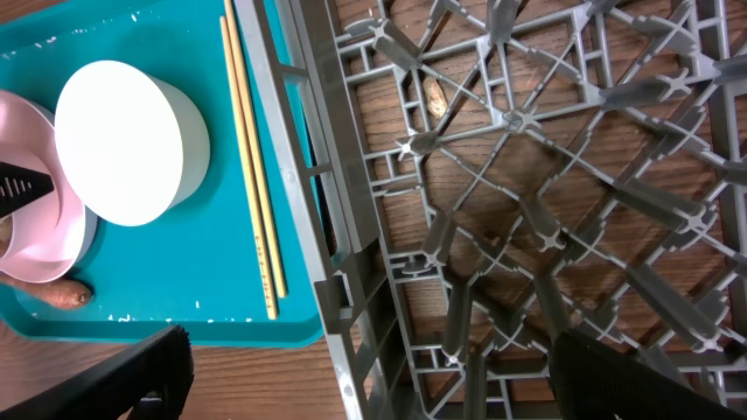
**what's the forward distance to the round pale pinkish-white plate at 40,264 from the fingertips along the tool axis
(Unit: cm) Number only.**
25.0

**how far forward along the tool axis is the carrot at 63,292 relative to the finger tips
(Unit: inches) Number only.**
8.9

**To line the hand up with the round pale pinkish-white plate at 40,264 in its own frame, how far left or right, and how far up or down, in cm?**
left 33.8 / down 14.0

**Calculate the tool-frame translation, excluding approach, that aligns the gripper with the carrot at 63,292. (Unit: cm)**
left 30.2 / down 15.6

